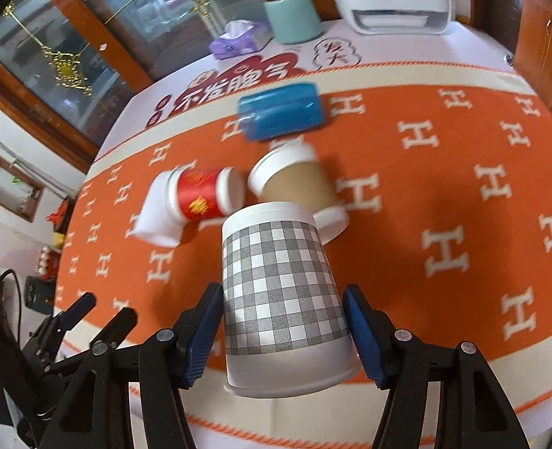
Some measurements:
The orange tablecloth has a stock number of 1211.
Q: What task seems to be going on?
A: Picking up a checkered object
Q: Of the two, the spot at <441, 131> and the spot at <292, 204>, which is closest to the camera?
A: Pretty sure it's the spot at <292, 204>.
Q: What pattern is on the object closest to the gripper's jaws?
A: It has a grey and white checkered pattern.
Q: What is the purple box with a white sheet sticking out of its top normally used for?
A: It is normally used for holding and dispensing tissues.
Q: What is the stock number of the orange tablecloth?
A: 1211
